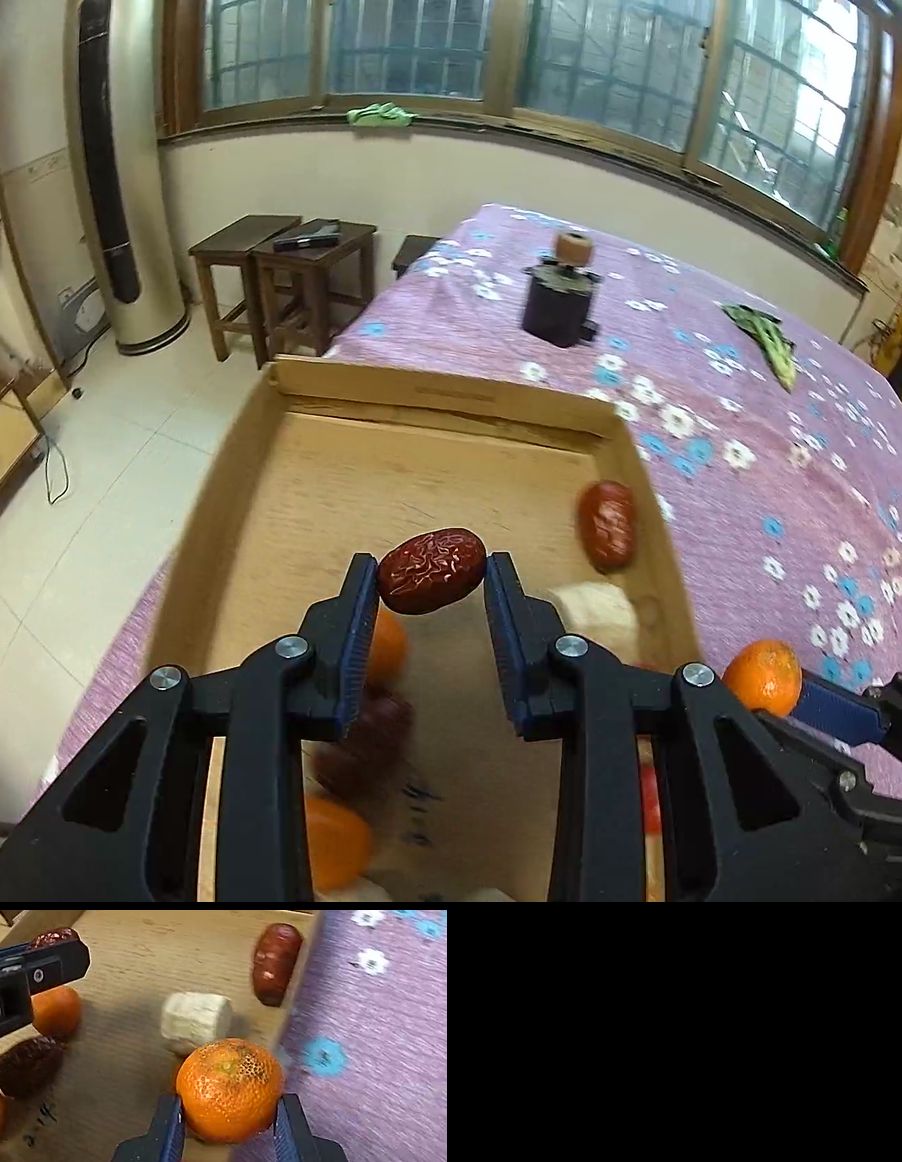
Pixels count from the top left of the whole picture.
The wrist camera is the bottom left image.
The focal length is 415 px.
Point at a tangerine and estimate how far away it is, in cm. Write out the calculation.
Pixel: (229, 1092)
Opposite edges: (183, 1107), (282, 1072)
Size in pixels = √((282 - 183)² + (1107 - 1072)²) = 105 px
True size ≈ 3.0 cm
Distance = focal length × true size / size in pixels = 415 × 3.0 / 105 = 11.9 cm
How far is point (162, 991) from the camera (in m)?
0.252
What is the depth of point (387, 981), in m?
0.227
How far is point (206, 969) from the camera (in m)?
0.258
